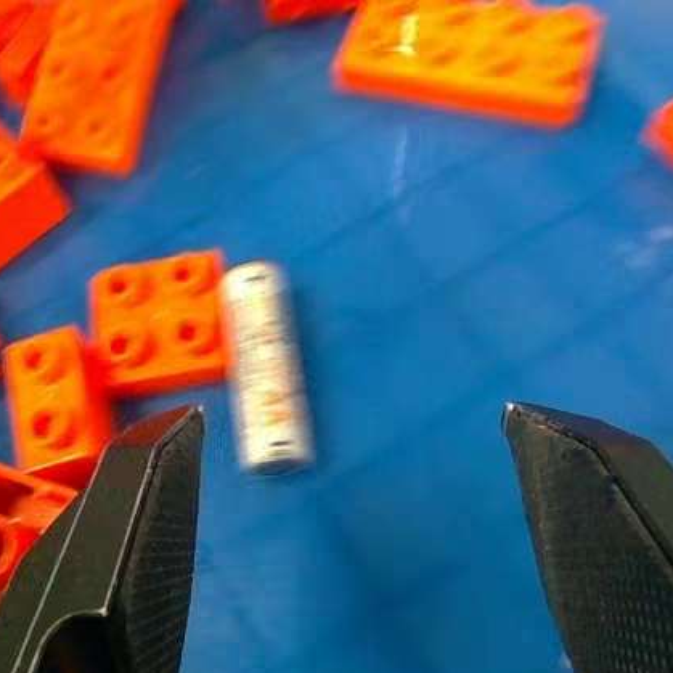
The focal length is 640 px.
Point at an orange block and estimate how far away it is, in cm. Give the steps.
Pixel: (156, 318)
Opposite edges: (92, 328), (221, 319)
Apparent span = sqrt((221 - 92)^2 + (328 - 319)^2) = 129 px
Real span: about 3.2 cm
Depth = focal length * real span / apparent span = 640 * 3.2 / 129 = 15.9 cm
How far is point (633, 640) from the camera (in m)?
0.07
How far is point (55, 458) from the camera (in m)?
0.13
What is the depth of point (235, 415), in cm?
14.6
